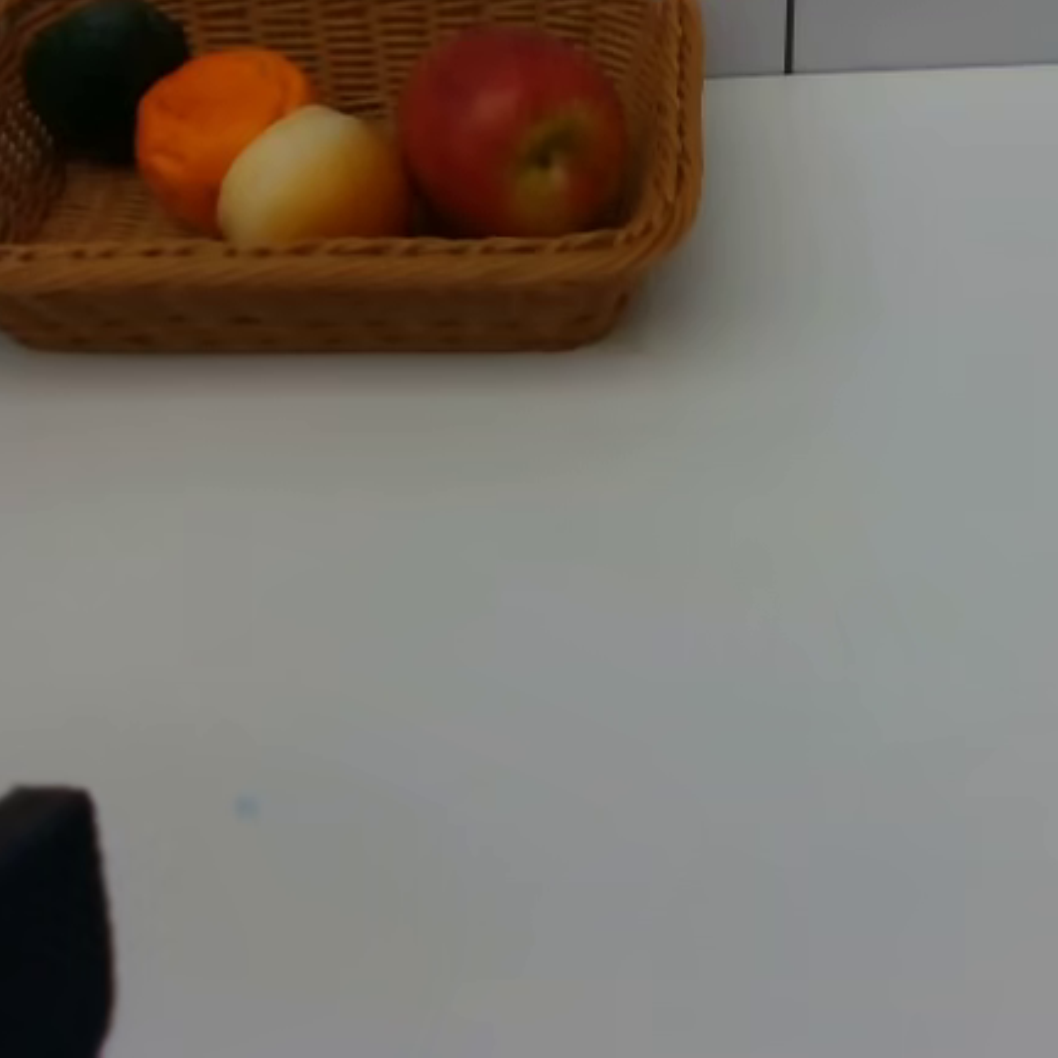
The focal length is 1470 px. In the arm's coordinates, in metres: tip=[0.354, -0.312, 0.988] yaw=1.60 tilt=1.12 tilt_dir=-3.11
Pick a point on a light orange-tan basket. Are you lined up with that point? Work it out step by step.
Light orange-tan basket: pixel (313, 309)
Going straight down, the gripper lands: below the picture
Gap right in the picture ≈ -0.128 m
Gap up in the picture ≈ 0.343 m
Picture right, in the arm's axes = (cos(yaw), sin(yaw)) = (cos(1.60), sin(1.60)) = (-0.029, 1.000)
Picture up, in the arm's axes = (-sin(yaw), cos(yaw)) = (-1.000, -0.029)
Move = gap right × picture right + gap up × picture up = -0.128 × (-0.029, 1.000) + 0.343 × (-1.000, -0.029) = (-0.339, -0.138) m
Goal = tip + move = (0.354, -0.312) + (-0.339, -0.138) = (0.015, -0.450) m
Distance to move = √((-0.339)² + (-0.138)²) = 0.366 m
Lined up (within 0.02 m)? 0.366 ≥ 0.02, so no
